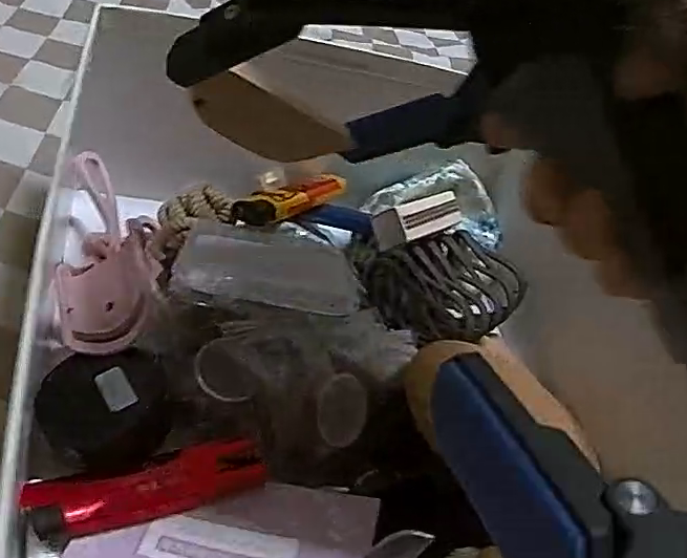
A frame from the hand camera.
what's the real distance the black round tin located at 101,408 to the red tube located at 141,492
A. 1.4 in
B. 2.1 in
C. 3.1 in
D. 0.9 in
A
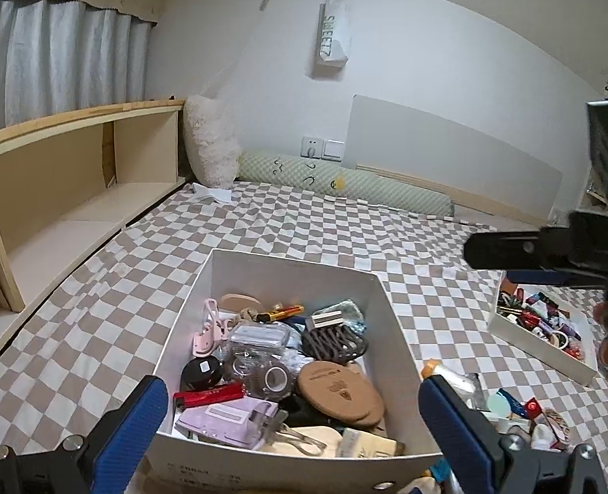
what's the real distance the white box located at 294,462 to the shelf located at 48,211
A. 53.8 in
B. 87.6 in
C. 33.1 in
C
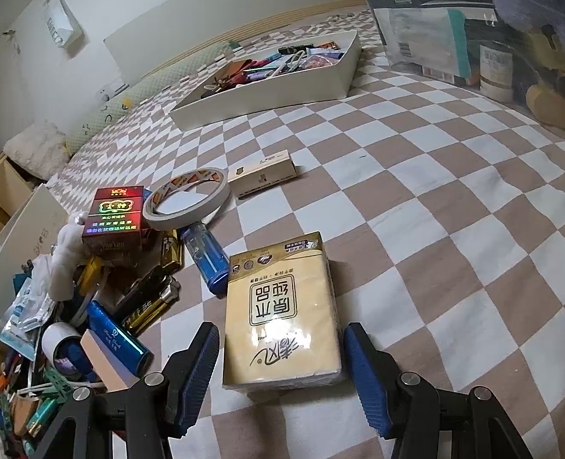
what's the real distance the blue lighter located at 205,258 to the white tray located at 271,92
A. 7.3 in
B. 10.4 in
B
